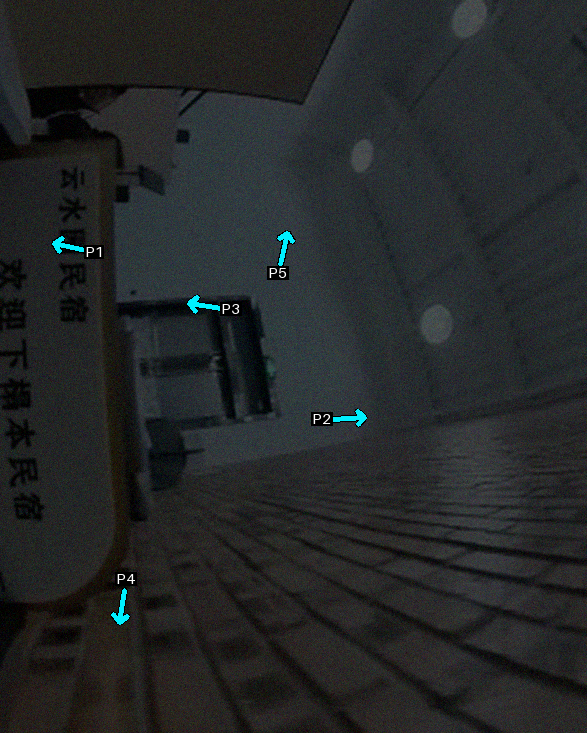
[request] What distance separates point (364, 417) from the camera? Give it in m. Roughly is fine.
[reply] 5.3
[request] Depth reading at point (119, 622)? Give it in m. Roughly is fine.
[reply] 0.3
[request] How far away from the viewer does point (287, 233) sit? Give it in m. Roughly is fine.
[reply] 5.7
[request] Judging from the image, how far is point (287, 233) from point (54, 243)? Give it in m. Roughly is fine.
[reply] 6.0
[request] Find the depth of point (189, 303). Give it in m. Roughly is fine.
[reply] 4.7
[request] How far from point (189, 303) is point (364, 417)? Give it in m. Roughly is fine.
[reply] 3.0
